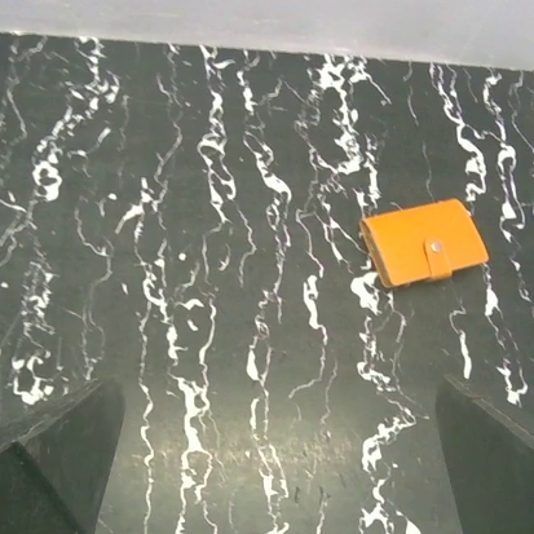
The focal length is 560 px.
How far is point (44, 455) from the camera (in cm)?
10.0
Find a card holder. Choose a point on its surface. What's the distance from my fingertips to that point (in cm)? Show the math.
Where the fingertips would meet: pixel (278, 388), depth ≈ 14.9 cm
Card holder: pixel (424, 242), depth ≈ 53.0 cm
Forward = object depth − fingertip depth = 53.0 − 14.9 = 38.1 cm
Right of the fingertips ≈ 13.3 cm
Down from the fingertips ≈ -8.9 cm
Total distance = √(forward² + right² + down²) = √(38.1² + 13.3² + (-8.9)²) = 41.3 cm
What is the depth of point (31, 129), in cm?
54.3
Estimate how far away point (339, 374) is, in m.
0.50
